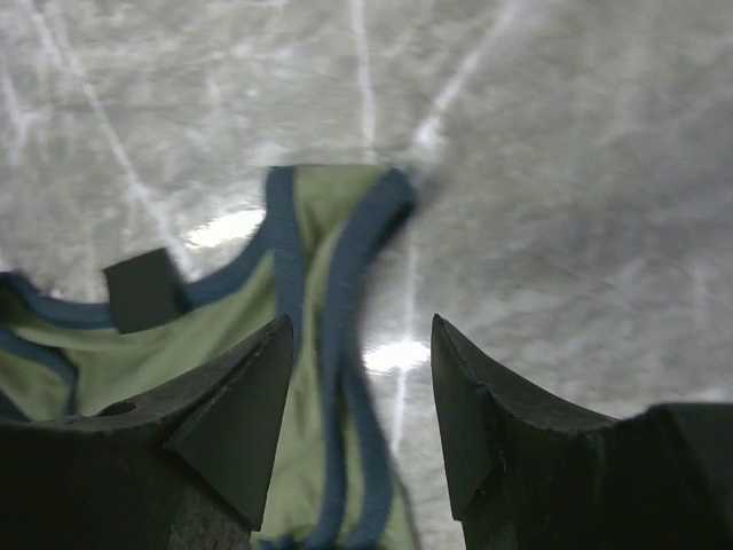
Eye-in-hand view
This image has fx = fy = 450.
Depth-wise, the point at (215,348) or the point at (667,199): which comes first?
the point at (667,199)
If you measured from the camera, how much farther would the point at (352,172) be than the point at (482,379)? No need to be exact.
11 cm
I want to know how far the point at (534,116) is from the camera. No need to be exact.
19 cm
Find the depth of the point at (183,272). No need to be exact.
24 cm
the depth at the point at (345,97)? No need to be exact.
20 cm
